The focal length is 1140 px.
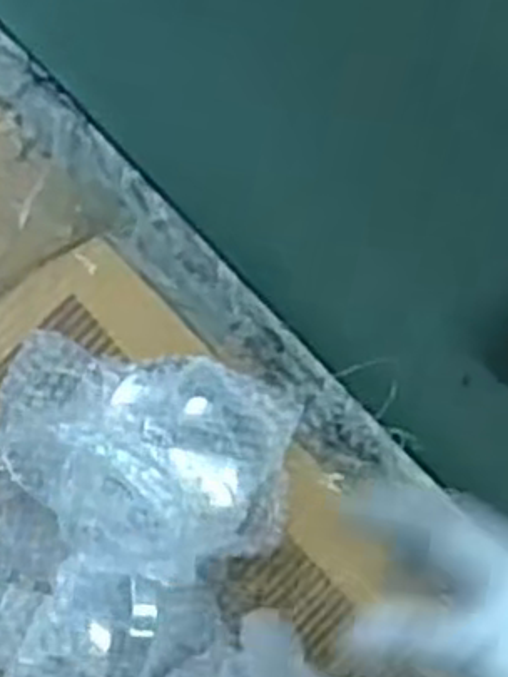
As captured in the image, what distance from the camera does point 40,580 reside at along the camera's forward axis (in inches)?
21.02

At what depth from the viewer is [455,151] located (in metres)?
0.68

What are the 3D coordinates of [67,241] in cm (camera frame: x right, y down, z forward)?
(-9.6, -4.9, 58.7)

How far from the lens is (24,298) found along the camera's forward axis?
0.59 meters

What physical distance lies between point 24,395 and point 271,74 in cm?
28.3

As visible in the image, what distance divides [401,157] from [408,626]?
329 mm

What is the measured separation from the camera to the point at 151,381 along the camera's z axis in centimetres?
57.6

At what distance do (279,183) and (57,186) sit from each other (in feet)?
0.61

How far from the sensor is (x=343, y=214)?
710 mm

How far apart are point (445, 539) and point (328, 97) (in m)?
0.33

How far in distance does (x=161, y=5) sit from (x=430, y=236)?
0.22 m

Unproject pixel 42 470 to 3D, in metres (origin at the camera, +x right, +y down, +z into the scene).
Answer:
(-0.099, 0.062, 0.522)

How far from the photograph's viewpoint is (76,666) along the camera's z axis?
510mm

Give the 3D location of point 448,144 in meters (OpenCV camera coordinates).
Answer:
(0.111, -0.110, 0.686)

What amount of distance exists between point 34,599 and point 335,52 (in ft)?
1.22

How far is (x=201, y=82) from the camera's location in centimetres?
72.8

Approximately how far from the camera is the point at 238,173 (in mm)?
731

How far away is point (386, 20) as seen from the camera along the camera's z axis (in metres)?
0.69
